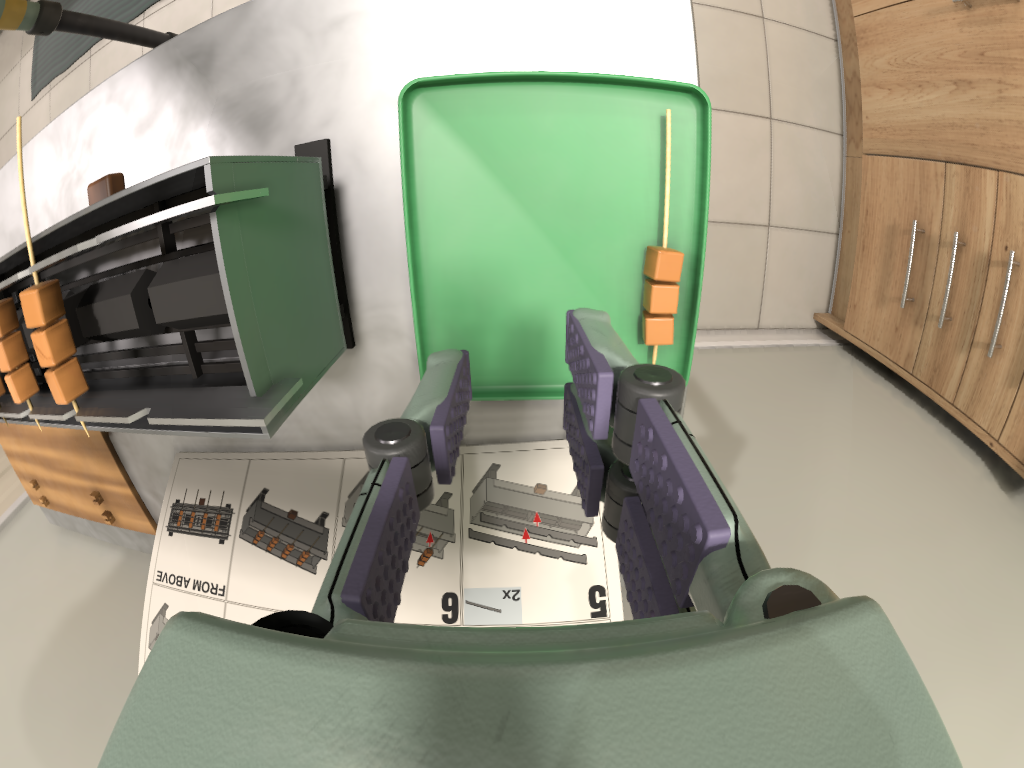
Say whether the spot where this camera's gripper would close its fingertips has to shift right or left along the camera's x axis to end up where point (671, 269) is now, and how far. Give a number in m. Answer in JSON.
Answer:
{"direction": "right", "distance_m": 0.099}

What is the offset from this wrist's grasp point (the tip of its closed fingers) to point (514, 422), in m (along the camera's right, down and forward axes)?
(0.000, 0.025, 0.203)

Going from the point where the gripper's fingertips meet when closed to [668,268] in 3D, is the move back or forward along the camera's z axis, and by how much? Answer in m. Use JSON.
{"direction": "forward", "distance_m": 0.124}

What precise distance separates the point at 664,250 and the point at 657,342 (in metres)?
0.062

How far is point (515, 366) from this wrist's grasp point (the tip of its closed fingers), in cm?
17.9

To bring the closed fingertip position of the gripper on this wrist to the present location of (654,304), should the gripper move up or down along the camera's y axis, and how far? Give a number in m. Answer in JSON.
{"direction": "up", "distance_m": 0.055}

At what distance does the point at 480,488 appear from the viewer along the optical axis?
1.039ft

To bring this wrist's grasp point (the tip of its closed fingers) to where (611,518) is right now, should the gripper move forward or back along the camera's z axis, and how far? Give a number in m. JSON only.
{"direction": "back", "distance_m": 0.027}

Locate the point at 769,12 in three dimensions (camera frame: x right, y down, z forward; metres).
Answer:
(0.689, -0.994, 0.706)

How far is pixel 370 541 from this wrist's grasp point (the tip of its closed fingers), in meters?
0.071

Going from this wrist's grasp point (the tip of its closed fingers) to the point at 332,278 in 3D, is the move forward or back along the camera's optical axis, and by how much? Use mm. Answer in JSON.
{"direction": "forward", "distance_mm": 98}

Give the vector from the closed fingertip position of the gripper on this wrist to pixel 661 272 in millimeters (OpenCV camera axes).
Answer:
(92, -74, 124)

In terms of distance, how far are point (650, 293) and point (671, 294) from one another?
14mm

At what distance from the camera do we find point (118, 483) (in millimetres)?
375

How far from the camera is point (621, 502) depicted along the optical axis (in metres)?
0.099

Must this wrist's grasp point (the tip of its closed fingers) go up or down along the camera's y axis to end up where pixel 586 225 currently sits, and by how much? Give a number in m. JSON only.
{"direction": "up", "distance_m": 0.106}

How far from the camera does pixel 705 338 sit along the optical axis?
3.535ft

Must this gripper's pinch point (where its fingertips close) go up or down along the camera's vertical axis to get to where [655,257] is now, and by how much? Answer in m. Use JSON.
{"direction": "up", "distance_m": 0.083}

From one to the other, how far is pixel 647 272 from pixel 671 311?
0.098 ft

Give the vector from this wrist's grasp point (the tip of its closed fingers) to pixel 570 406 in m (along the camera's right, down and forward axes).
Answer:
(0.017, 0.003, 0.008)
